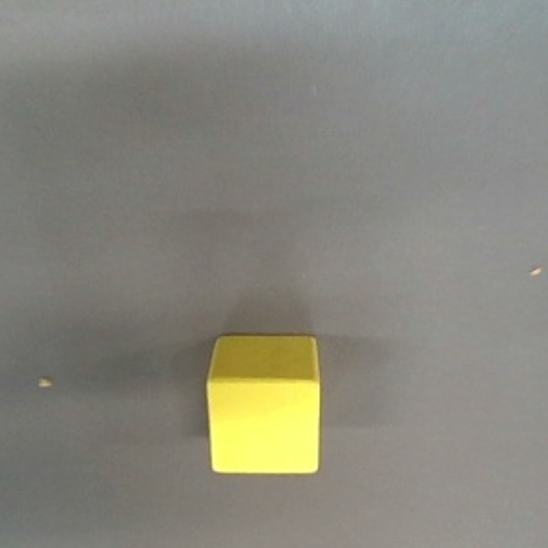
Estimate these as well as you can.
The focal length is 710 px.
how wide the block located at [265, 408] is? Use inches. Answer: 2.0 inches
